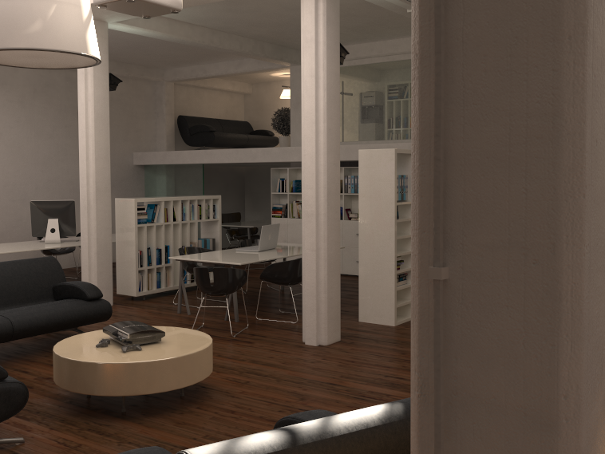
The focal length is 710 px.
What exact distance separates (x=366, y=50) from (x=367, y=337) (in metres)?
8.22

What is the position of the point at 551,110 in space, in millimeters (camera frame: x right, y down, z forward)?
(538, -252, 1530)

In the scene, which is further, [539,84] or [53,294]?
[53,294]

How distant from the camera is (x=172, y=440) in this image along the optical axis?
20.3 ft

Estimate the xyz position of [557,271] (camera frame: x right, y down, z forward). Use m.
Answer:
(0.55, 0.10, 1.55)

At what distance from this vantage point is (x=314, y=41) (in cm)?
932

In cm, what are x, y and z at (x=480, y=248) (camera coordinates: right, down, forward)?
(41, 5, 164)

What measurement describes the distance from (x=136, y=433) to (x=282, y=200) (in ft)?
37.9

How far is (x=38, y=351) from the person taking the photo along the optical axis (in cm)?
934

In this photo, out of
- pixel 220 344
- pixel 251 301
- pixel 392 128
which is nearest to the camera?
pixel 220 344

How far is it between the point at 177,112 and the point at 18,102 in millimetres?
5256

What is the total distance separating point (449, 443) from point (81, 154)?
11430mm

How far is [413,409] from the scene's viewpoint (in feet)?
5.89

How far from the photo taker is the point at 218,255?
39.6 feet

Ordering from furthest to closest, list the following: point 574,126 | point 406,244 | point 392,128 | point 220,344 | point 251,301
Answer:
point 392,128 > point 251,301 > point 406,244 > point 220,344 > point 574,126

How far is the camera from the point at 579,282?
5.10ft

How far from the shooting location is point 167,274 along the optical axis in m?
13.7

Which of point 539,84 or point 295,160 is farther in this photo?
point 295,160

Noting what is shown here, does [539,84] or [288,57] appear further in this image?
[288,57]

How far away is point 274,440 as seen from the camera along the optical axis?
319 centimetres

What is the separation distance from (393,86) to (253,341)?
8.20 meters

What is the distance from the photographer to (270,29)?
14.6 m

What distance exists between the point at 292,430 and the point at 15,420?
4423 millimetres
